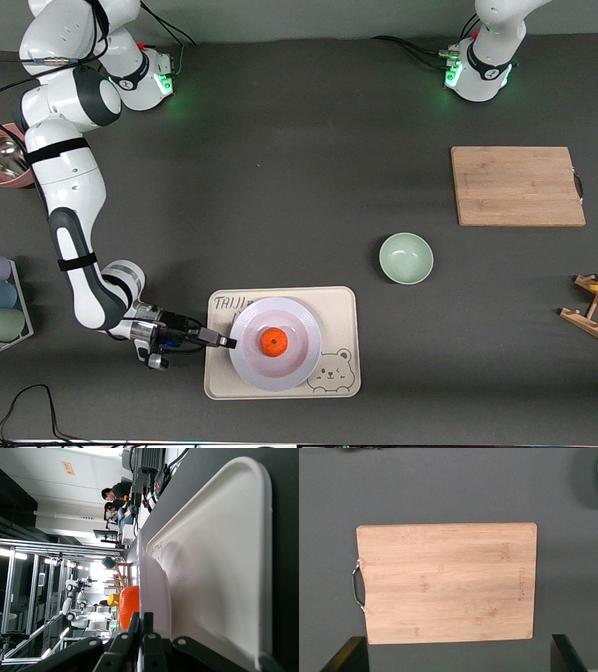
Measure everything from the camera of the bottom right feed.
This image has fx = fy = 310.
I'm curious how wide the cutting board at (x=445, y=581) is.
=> The real-world width of the cutting board at (x=445, y=581) is close to 329 mm.
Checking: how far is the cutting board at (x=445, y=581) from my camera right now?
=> From the lens, the cutting board at (x=445, y=581) is about 603 mm away.
